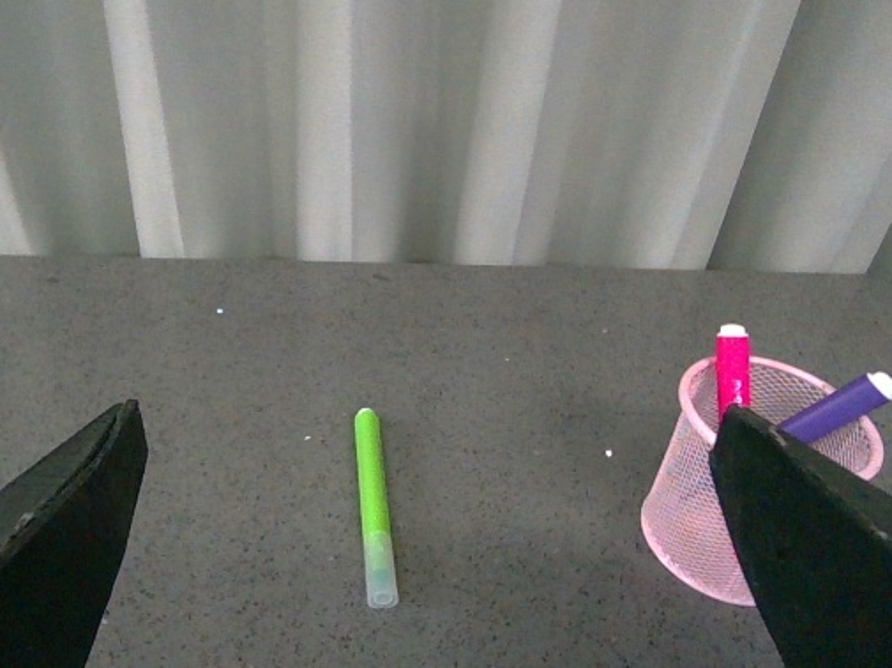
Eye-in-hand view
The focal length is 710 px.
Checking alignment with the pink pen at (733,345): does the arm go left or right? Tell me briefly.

right

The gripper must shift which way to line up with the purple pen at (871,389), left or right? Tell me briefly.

Right, no doubt.

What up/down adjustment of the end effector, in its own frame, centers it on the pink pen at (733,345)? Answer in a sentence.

The TCP, moving up or down in gripper coordinates to center on the pink pen at (733,345), needs to go 114 mm down.

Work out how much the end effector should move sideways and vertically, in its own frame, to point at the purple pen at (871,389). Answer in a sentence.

It's 222 mm to the right and 129 mm down.

